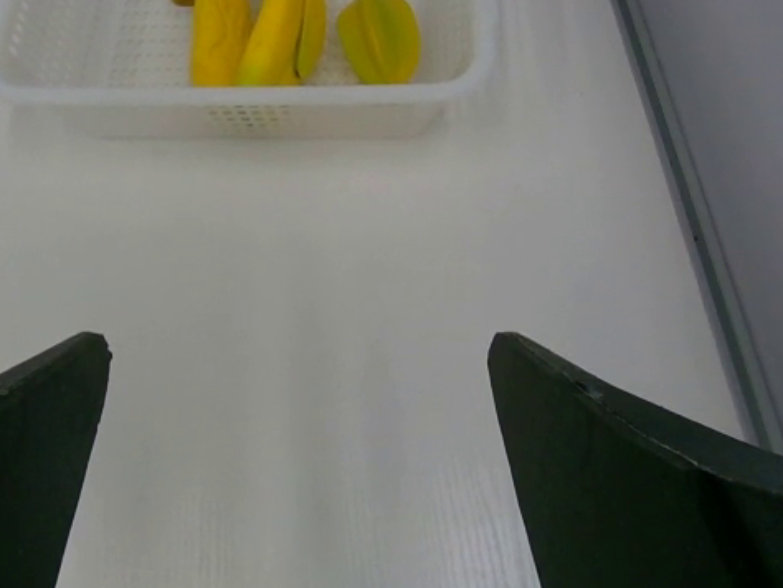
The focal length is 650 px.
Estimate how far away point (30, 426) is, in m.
0.108
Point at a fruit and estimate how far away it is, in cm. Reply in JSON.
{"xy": [375, 25], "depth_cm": 48.1}
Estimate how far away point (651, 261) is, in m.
0.453
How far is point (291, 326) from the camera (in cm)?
45.2
